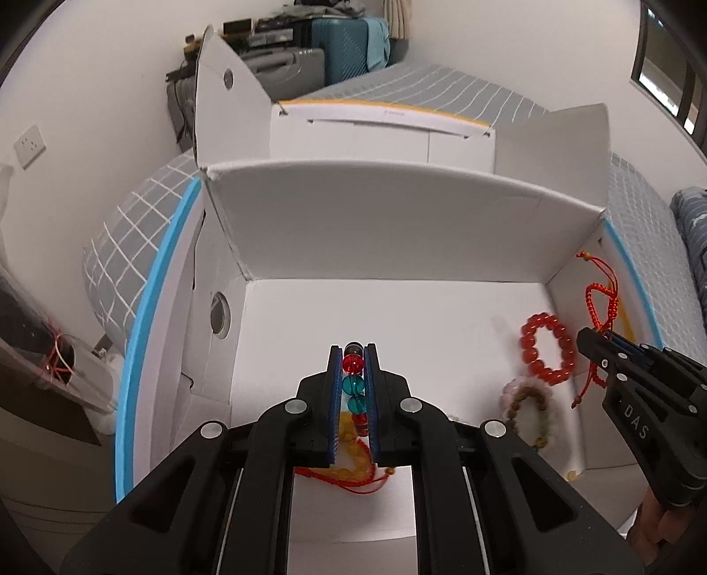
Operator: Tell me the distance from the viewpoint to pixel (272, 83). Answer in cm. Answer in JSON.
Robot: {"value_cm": 55}
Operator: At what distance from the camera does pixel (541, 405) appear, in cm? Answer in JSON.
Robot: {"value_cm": 18}
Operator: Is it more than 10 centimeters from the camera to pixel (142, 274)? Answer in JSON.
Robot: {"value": true}
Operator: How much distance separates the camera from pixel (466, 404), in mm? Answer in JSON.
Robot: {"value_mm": 192}
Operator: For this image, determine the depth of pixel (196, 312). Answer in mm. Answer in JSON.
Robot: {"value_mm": 143}
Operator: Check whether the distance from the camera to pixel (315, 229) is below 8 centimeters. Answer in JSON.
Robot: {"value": false}
